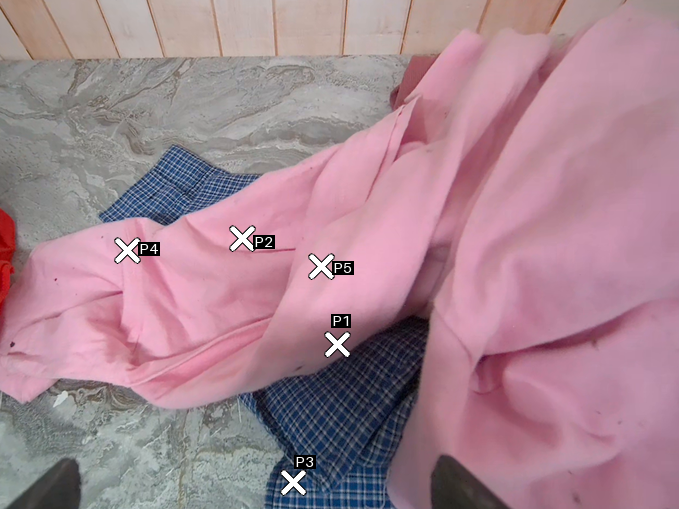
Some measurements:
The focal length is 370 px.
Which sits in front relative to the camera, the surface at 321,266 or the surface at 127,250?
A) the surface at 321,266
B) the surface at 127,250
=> A) the surface at 321,266
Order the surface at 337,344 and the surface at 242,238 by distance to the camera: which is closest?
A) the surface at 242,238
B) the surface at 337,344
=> B) the surface at 337,344
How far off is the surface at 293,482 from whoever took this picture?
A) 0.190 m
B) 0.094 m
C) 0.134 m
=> A) 0.190 m
